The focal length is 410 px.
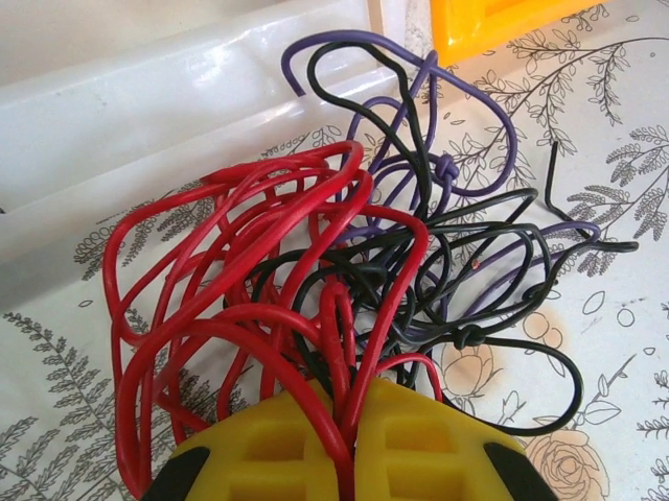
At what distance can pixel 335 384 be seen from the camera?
0.241ft

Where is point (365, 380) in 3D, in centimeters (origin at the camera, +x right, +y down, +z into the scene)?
(0.5, 2.4, 7.4)

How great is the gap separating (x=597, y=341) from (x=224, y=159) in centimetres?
12.6

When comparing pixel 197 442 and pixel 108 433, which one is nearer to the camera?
pixel 197 442

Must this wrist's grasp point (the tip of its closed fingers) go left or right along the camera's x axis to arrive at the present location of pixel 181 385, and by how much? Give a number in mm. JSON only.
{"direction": "left", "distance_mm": 42}

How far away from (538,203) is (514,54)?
0.211ft

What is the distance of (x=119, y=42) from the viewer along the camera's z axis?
13.3 cm

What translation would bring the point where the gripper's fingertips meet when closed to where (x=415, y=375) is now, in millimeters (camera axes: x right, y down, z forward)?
(19, -1, 16)

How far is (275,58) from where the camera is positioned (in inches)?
4.09

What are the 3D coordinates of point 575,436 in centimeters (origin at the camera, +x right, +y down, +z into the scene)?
(6.8, 5.3, 11.5)

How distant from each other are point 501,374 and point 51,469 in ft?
0.385

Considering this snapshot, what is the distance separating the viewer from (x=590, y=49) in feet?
0.546

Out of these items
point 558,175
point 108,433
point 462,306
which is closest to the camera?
point 108,433

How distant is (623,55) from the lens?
16.8cm

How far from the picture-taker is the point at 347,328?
8.7 centimetres

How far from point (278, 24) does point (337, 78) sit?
0.021m

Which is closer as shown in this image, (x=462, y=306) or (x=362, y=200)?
(x=362, y=200)

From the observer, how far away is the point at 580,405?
4.64 inches

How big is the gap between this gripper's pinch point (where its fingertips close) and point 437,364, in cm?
3.4

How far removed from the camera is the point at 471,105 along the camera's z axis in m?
0.147

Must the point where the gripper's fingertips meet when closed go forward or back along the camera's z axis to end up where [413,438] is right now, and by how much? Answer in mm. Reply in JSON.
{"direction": "back", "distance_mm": 22}

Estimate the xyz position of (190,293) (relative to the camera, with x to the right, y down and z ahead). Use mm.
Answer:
(-37, 11, 102)

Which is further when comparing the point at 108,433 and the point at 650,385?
the point at 650,385

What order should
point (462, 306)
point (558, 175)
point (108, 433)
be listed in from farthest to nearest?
point (558, 175)
point (462, 306)
point (108, 433)

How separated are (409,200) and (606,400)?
8.4 cm

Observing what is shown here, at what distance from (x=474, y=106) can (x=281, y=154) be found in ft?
0.240

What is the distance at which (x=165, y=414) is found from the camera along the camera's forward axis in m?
0.101
